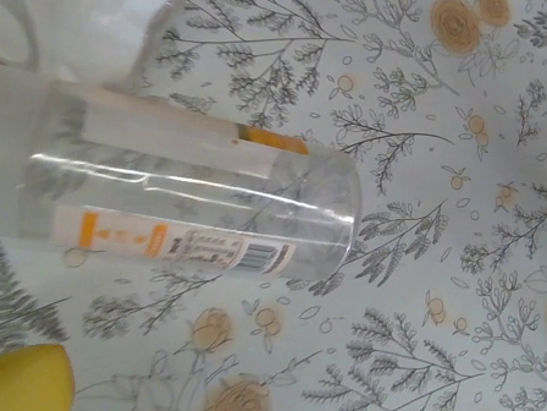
Operator: From where this photo was taken, how far away is the orange label seen at x=123, y=235? Answer in centimeters.
Robot: Roughly 16.3 centimetres.
Operator: Compared with the point at x=471, y=196, is the point at x=269, y=387 closer to the camera?
Robot: yes
Operator: Camera distance of the point at x=526, y=394? Answer in centimeters.
Robot: 27.6 centimetres, roughly.
Operator: Tell me the distance between the camera and the point at x=478, y=152. Answer in centimeters.
Robot: The depth is 28.6 centimetres.
Operator: Is the point at x=300, y=173 farther from the camera than the point at x=202, y=107, or is it the other way around?
Robot: The more distant is the point at x=202, y=107.
Operator: Tell me if the point at x=57, y=310 is beyond 30 centimetres from the camera.
Robot: no
